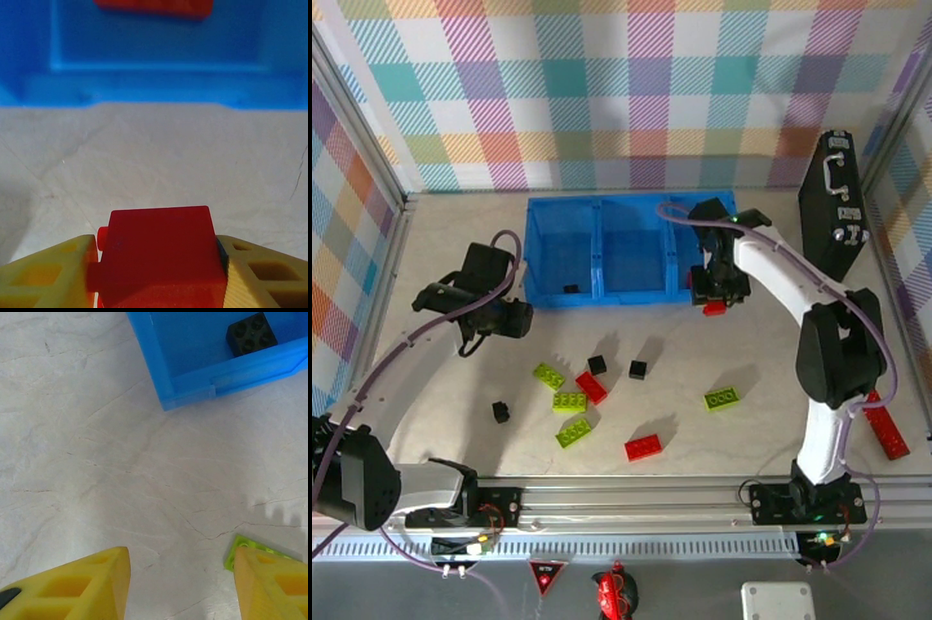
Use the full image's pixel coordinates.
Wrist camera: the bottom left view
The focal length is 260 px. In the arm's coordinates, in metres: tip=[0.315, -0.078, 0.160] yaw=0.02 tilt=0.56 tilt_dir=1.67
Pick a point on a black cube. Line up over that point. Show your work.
Black cube: pixel (251, 333)
Going straight down, the gripper lands at: (188, 518)
Gap right in the picture ≈ 0.056 m
Gap up in the picture ≈ 0.156 m
Picture right, in the arm's axes = (cos(yaw), sin(yaw)) = (cos(0.02), sin(0.02)) = (1.000, 0.020)
Picture up, in the arm's axes = (-sin(yaw), cos(yaw)) = (-0.020, 1.000)
Move = gap right × picture right + gap up × picture up = 0.056 × (1.000, 0.020) + 0.156 × (-0.020, 1.000) = (0.053, 0.157) m
New position = tip + move = (0.315, -0.078) + (0.053, 0.157) = (0.368, 0.079) m
Distance to move = √(0.053² + 0.157²) = 0.166 m
Lined up already (within 0.02 m)? 0.166 ≥ 0.02, so no
